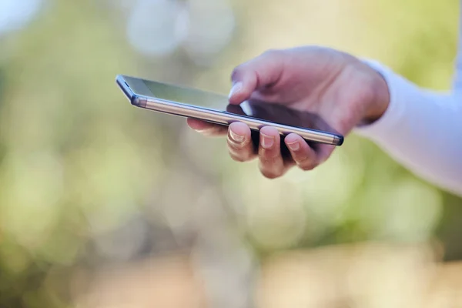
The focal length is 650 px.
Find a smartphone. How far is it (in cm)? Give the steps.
Location: (225, 110)
Edges: (118, 85), (342, 136)
Size in the image = √((342 − 118)² + (136 − 85)²) = 230 px
Physical size ≈ 14.3 cm
Depth = focal length × physical size / size in the image = 650 × 14.3 / 230 = 40.4 cm
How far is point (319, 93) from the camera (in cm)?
49.4
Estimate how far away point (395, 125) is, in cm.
48.2
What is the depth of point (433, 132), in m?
0.493
